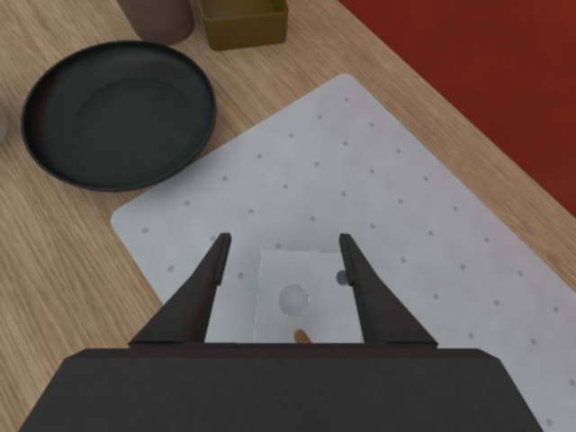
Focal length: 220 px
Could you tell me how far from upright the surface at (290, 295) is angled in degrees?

90°.

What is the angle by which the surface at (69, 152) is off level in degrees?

21°.

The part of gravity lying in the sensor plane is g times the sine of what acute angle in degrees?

17°.

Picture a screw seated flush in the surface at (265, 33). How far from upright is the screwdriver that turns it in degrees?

90°.

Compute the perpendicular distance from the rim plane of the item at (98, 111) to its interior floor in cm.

2 cm.

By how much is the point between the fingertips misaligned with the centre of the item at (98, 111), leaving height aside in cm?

21 cm.

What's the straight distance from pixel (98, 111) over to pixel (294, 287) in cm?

28 cm.

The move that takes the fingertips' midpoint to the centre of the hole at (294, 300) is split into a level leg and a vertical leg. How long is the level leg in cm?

5 cm.

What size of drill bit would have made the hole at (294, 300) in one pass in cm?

3 cm.

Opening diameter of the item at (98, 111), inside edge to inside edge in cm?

18 cm.

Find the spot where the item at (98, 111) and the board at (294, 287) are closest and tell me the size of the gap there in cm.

11 cm.

